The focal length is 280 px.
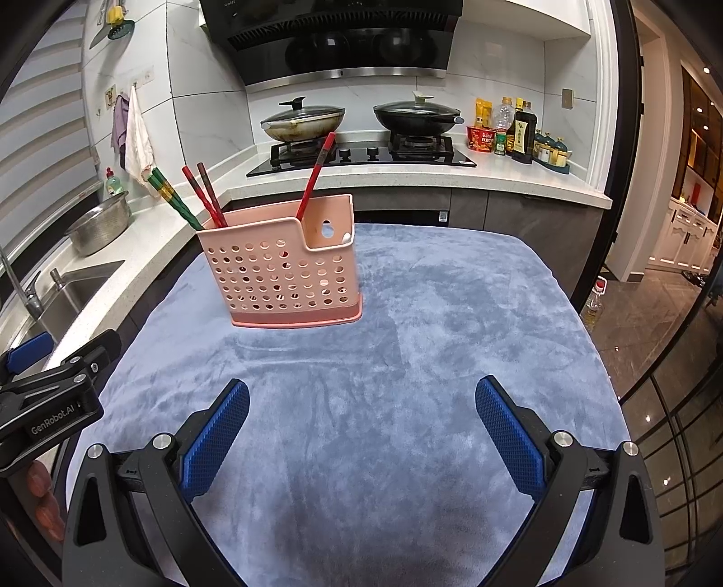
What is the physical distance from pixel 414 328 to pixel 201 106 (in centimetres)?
102.4

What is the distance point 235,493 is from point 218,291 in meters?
0.330

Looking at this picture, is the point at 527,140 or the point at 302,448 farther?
the point at 527,140

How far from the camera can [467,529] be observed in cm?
15.9

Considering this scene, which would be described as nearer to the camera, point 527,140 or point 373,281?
point 373,281

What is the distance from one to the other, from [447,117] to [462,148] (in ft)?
1.154

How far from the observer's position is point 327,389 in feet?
0.912

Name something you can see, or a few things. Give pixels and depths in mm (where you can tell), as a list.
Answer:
- green chopsticks (176, 199): 246 mm
- red chopsticks (206, 197)

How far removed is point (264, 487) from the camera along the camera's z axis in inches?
7.91

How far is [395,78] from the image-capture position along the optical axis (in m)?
0.934

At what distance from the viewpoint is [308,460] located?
0.222 m

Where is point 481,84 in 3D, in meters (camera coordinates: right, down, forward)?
(0.542, -1.005, 0.904)

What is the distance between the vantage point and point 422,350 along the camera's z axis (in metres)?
0.303

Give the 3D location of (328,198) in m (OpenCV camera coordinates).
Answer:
(-0.041, -0.124, 0.314)

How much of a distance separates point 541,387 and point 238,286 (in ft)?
1.214

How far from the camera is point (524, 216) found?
30.24 inches

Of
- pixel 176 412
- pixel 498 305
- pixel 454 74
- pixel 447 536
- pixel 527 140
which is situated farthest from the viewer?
pixel 454 74

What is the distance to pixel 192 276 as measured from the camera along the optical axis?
1.539 feet
